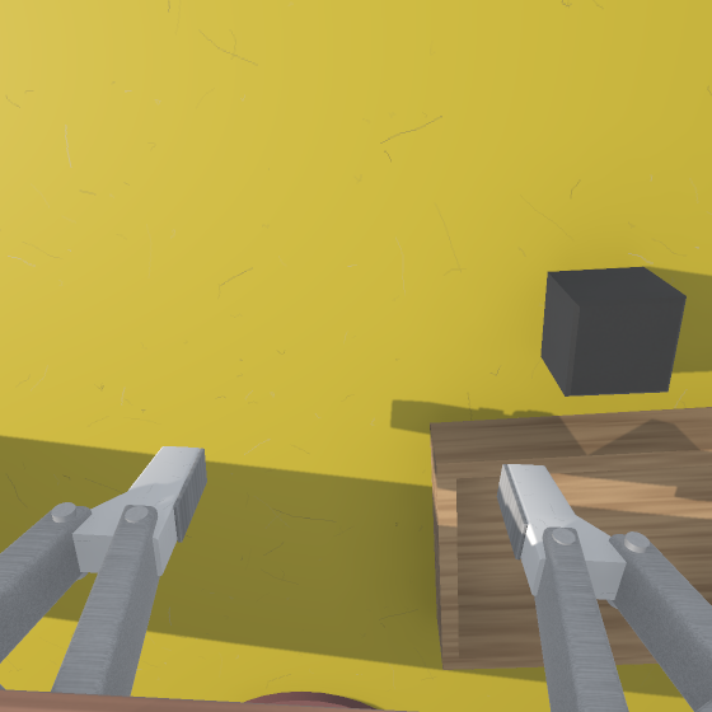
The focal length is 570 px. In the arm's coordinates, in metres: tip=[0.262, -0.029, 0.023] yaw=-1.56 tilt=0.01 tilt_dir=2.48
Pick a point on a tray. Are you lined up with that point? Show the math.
Tray: pixel (593, 496)
Where the gripper would land: (357, 391)
Offset right in the picture ≈ 0.083 m
Offset up in the picture ≈ -0.034 m
Picture right, in the arm's axes = (cos(yaw), sin(yaw)) = (cos(-1.56), sin(-1.56)) = (0.011, -1.000)
Picture up, in the arm's axes = (-sin(yaw), cos(yaw)) = (1.000, 0.011)
Move = offset right · picture right + offset up · picture up = 0.083 · (0.011, -1.000) + (-0.034) · (1.000, 0.011) = (-0.033, -0.083) m
New position = tip + move = (0.262, -0.029) + (-0.033, -0.083) = (0.229, -0.112) m
Length of the move = √((-0.033)² + (-0.083)²) = 0.089 m
Lined up (within 0.02 m)? 0.089 ≥ 0.02, so no
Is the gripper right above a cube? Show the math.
Cube: pixel (610, 331)
Where the gripper would land: (357, 391)
Offset right in the picture ≈ 0.063 m
Offset up in the picture ≈ 0.036 m
Picture right, in the arm's axes = (cos(yaw), sin(yaw)) = (cos(-1.56), sin(-1.56)) = (0.011, -1.000)
Picture up, in the arm's axes = (-sin(yaw), cos(yaw)) = (1.000, 0.011)
Move = offset right · picture right + offset up · picture up = 0.063 · (0.011, -1.000) + 0.036 · (1.000, 0.011) = (0.037, -0.063) m
New position = tip + move = (0.262, -0.029) + (0.037, -0.063) = (0.299, -0.092) m
Length of the move = √(0.037² + (-0.063)²) = 0.073 m
Lined up (within 0.02 m)? 0.073 ≥ 0.02, so no
